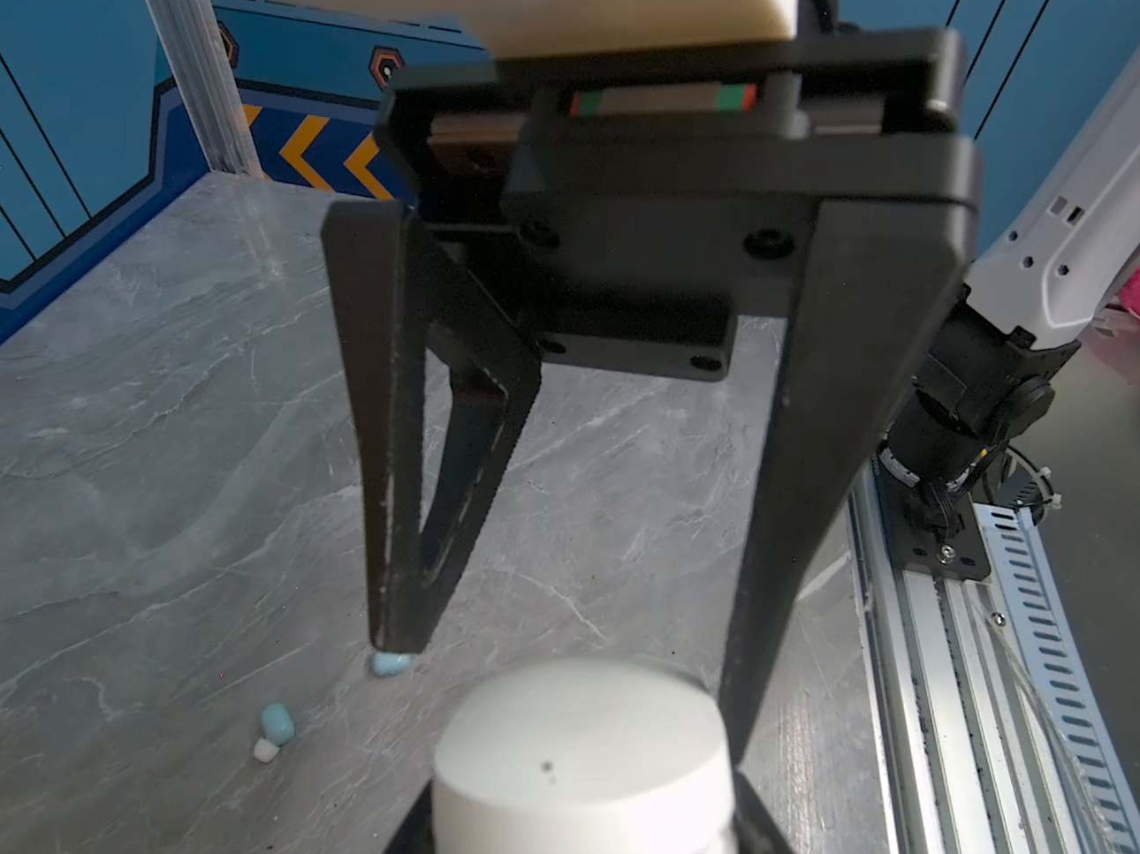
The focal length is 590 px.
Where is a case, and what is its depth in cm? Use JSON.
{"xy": [584, 819], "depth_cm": 6.6}
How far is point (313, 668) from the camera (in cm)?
35.5
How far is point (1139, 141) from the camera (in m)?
0.295
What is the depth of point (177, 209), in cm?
63.8
